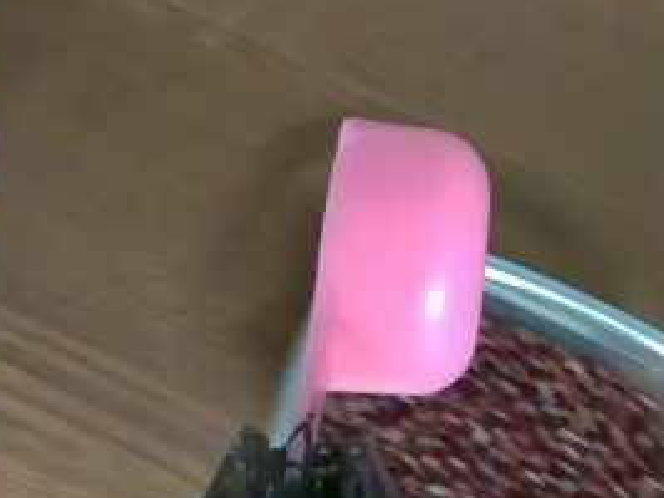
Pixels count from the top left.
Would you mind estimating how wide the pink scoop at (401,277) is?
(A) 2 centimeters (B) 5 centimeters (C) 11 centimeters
A
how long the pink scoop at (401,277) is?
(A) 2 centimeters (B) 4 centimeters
B
